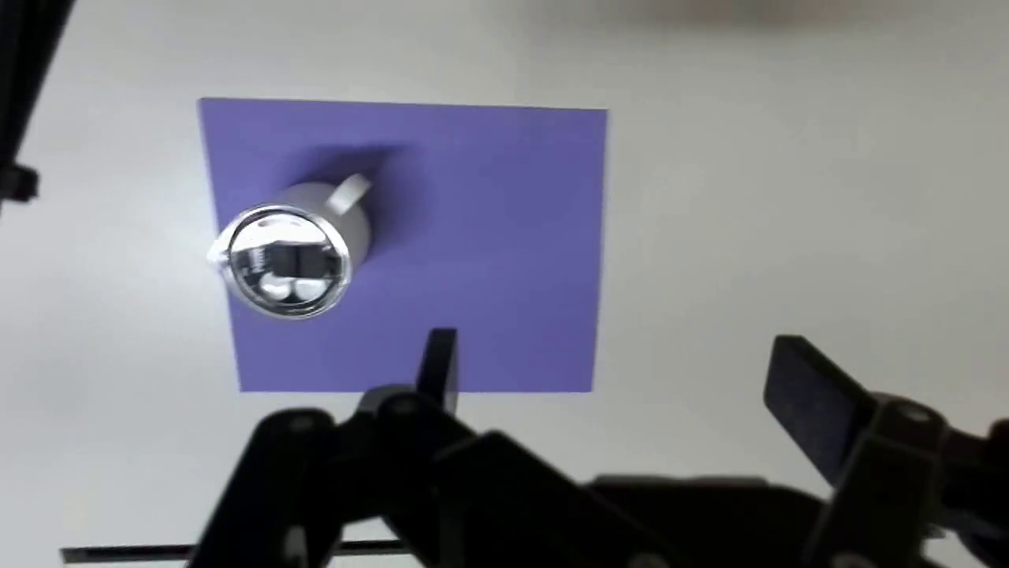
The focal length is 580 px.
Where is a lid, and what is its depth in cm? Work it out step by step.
Pixel: (281, 259)
Edges: (240, 220), (327, 307)
Size in pixels = √((327 − 240)² + (307 − 220)²) = 123 px
Actual size ≈ 8.3 cm
Distance = focal length × actual size ÷ size in pixels = 580 × 8.3 ÷ 123 = 39.1 cm
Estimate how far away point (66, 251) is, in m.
0.48
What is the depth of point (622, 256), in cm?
51.9
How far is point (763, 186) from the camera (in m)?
0.51
